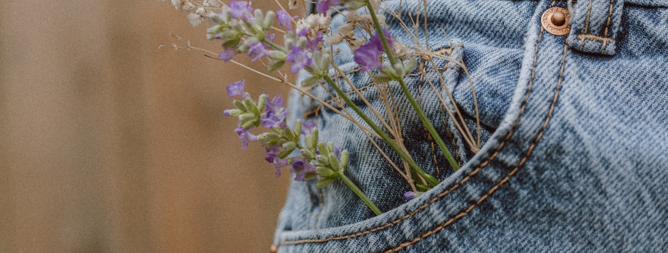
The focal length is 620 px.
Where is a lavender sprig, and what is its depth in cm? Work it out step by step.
Pixel: (289, 140)
Opposite edges: (226, 87), (380, 211)
Apparent span = √((380 − 226)² + (211 − 87)²) = 198 px
Actual span ≈ 6.9 cm
Depth = focal length × actual span / apparent span = 620 × 6.9 / 198 = 21.6 cm
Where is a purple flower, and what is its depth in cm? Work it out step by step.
Pixel: (371, 52)
Opposite edges: (361, 70), (388, 31)
Apparent span = √((388 − 361)² + (70 − 31)²) = 47 px
Actual span ≈ 1.5 cm
Depth = focal length × actual span / apparent span = 620 × 1.5 / 47 = 19.8 cm
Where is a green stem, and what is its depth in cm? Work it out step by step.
Pixel: (382, 133)
Opposite edges: (324, 77), (435, 185)
Apparent span = √((435 − 324)² + (185 − 77)²) = 155 px
Actual span ≈ 5.2 cm
Depth = focal length × actual span / apparent span = 620 × 5.2 / 155 = 20.8 cm
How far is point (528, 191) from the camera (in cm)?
20.7
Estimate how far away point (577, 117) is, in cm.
20.3
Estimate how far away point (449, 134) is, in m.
0.227
